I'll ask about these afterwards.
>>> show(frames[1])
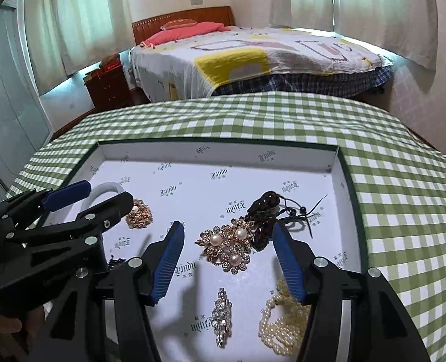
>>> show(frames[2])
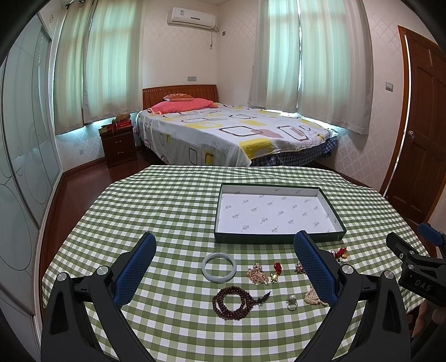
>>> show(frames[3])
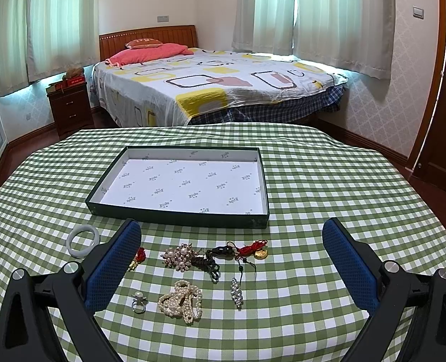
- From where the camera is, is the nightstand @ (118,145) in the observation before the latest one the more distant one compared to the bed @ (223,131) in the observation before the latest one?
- yep
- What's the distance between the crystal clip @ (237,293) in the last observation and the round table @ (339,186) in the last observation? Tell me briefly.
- Approximately 32.3 cm.
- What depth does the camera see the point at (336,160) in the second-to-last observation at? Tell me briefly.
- I'd estimate 164.0 cm.
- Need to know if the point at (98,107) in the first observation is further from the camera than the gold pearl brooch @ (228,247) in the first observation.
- yep
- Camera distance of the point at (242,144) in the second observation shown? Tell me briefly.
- The point at (242,144) in the second observation shown sits about 77.4 cm away.
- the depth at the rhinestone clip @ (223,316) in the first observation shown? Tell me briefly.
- Its depth is about 10.8 cm.
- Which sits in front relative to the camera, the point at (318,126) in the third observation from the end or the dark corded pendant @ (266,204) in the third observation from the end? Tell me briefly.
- That would be the dark corded pendant @ (266,204) in the third observation from the end.
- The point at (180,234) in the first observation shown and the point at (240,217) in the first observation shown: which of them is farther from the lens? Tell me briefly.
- The more distant is the point at (240,217) in the first observation shown.
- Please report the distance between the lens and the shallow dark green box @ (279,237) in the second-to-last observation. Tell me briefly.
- 34.8 cm, roughly.
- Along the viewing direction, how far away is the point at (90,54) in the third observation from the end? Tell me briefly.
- Depth: 142.2 cm.
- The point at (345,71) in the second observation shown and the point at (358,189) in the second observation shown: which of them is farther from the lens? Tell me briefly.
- The point at (345,71) in the second observation shown, I'd say.
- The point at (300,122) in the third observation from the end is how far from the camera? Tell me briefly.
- The point at (300,122) in the third observation from the end sits about 25.5 cm away.
